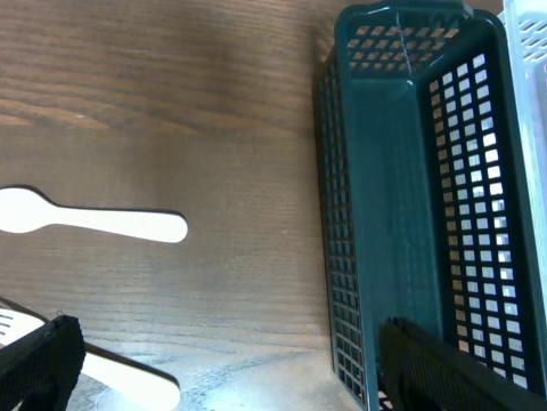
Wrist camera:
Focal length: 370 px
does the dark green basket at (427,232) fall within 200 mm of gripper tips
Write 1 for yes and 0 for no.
0
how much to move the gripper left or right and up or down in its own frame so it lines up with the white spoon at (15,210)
165 mm left and 58 mm down
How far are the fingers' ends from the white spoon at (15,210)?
255 mm
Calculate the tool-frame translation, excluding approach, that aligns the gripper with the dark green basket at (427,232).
179 mm right and 93 mm down
